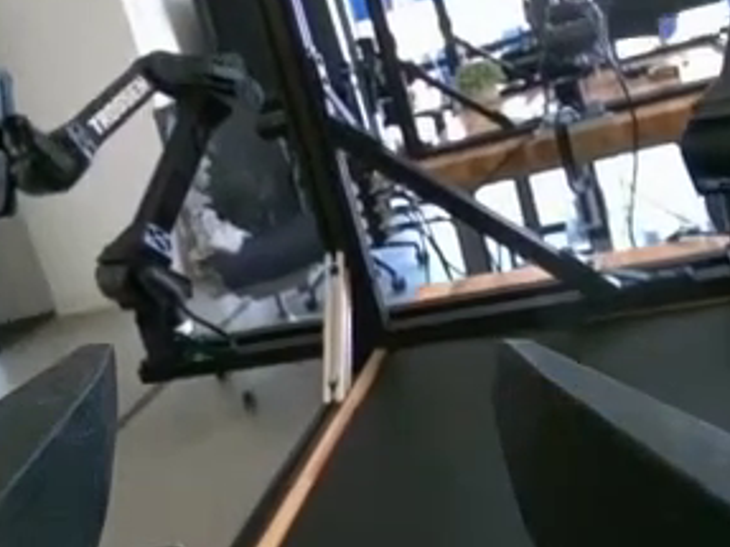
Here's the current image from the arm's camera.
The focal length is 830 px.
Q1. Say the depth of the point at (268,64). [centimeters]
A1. Approximately 78.7 cm

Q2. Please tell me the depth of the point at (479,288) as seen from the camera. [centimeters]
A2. Approximately 89.2 cm

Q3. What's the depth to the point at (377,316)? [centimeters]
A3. Approximately 84.7 cm

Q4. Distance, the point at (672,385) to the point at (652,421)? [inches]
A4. Approximately 22.7 in

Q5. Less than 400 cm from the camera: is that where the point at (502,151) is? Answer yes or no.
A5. Yes

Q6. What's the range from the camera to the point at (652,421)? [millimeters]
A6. Approximately 86 mm

